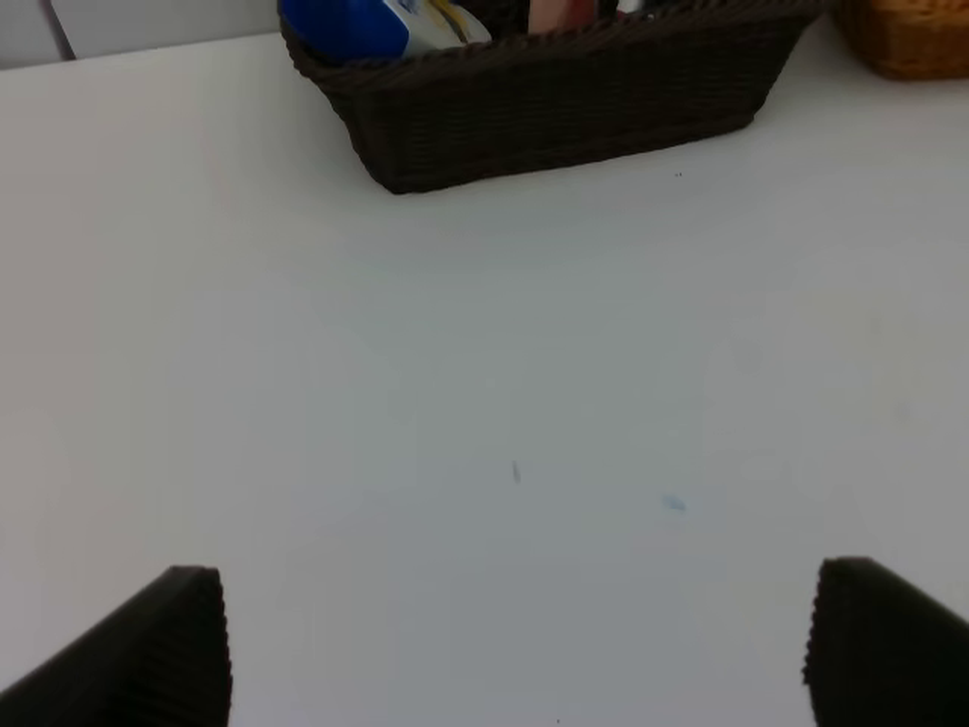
### For alignment with the brown basket located at (x=644, y=82), what lateral step should the arm take? In centimeters, please. A rough figure will do. Number only. Count right as positive.
8

### Where is the brown basket located at (x=644, y=82) vertically relative to where my hand is pointing, in the wrist camera image? In centimeters, please. A rough figure will do. Number only. Count down as positive.
-2

### how far do the fingers have to go forward to get to the brown basket located at (x=644, y=82)
In centimeters, please. A rough figure will do. Number only.
41

